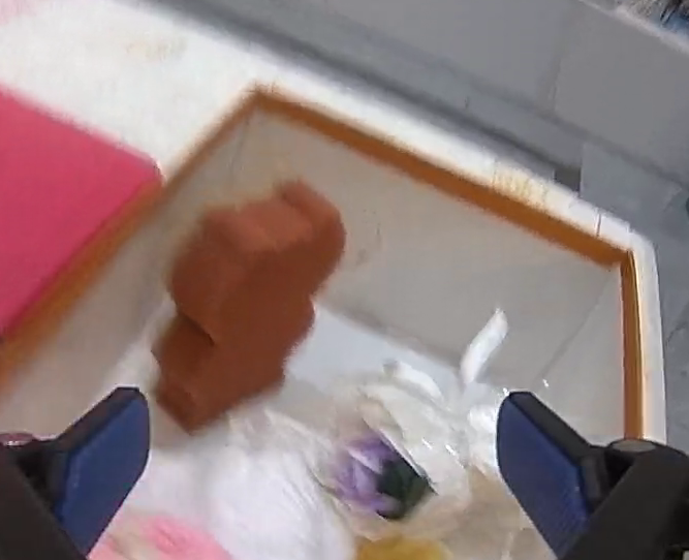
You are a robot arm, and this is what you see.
Measured in 3D, the distance from the spot at (299,371) to the spot at (362,91) is 123.1 centimetres.
Of the brown sponge located at (251,315) and the spot at (349,73), the shallower in depth is the brown sponge located at (251,315).
Relative to the camera, the spot at (299,371) sits at a depth of 40.0 centimetres.
The estimated depth of the spot at (362,91) from the camera is 155.1 centimetres.
distance from the spot at (349,73) to the brown sponge located at (251,315) is roughly 135.3 centimetres
Between the spot at (615,257) and the spot at (688,113), the one that lies farther from the camera is the spot at (688,113).
Of the spot at (586,149) and the spot at (35,54), the more distant from the viewpoint is the spot at (586,149).
A string stretched from the spot at (35,54) to the spot at (586,149) would measure 139.8 centimetres.
